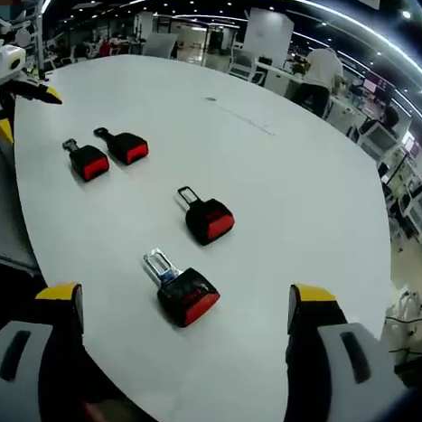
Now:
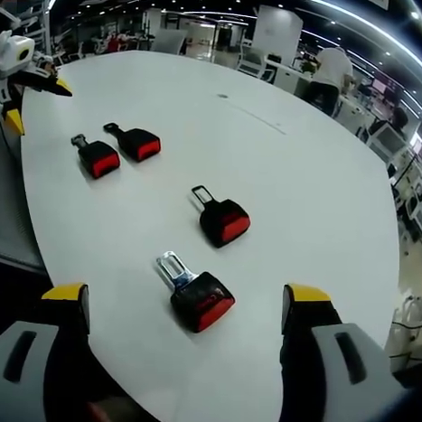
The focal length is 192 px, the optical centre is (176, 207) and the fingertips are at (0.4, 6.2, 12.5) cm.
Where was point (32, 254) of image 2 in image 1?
[26, 254]
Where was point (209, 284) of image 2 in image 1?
[194, 279]
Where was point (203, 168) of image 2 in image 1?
[190, 170]
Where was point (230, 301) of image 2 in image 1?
[215, 296]
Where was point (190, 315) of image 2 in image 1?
[176, 310]
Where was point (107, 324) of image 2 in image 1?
[98, 322]
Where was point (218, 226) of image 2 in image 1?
[203, 224]
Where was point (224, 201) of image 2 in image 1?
[209, 201]
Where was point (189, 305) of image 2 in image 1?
[175, 300]
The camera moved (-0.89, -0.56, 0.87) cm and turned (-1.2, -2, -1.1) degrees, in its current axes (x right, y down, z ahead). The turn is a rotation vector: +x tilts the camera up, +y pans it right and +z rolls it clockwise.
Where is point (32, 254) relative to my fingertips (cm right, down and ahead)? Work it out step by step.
In image 1: (26, 254)
Lens distortion: too large to triangulate
Depth by eye: about 19.3 cm
Right of the camera: about -18.7 cm
Down from the camera: about 6.1 cm
From the fingertips = (right, down, depth) - fingertips = (-18.7, 6.1, 19.3) - (0.4, 6.2, 12.5) = (-19.1, -0.1, 6.8) cm
Between the fingers? no
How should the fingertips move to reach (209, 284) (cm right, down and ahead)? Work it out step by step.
In image 1: (194, 279)
Lens distortion: too large to triangulate
Depth by eye: about 17.4 cm
Right of the camera: about 3.2 cm
Down from the camera: about 7.4 cm
From the fingertips = (right, down, depth) - fingertips = (3.2, 7.4, 17.4) - (0.4, 6.2, 12.5) = (2.8, 1.2, 4.9) cm
Between the fingers? no
